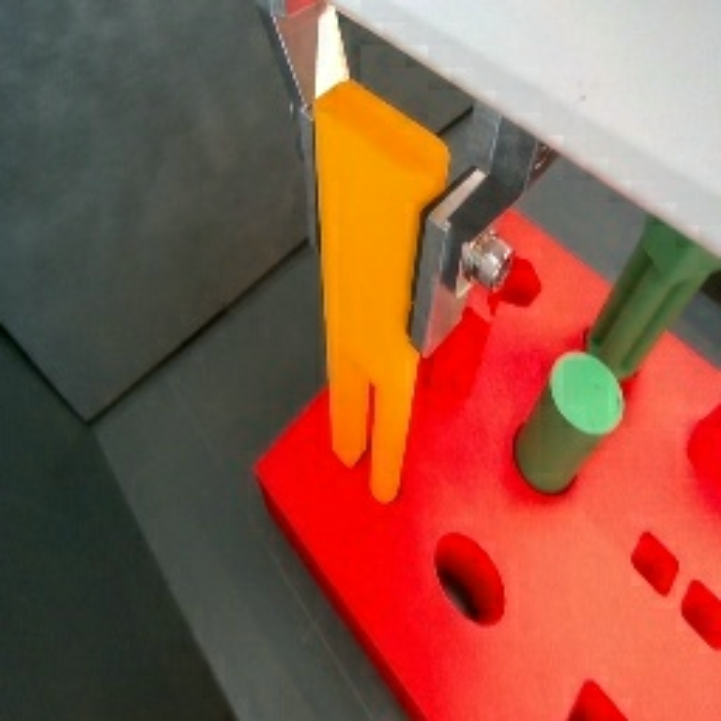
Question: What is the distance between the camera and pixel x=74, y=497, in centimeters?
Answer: 23.4

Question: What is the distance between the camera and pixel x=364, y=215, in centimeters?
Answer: 12.5

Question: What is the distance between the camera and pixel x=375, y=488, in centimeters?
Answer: 22.2

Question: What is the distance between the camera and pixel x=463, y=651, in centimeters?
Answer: 20.0

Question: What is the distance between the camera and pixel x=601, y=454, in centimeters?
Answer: 24.1

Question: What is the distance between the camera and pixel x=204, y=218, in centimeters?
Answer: 32.7

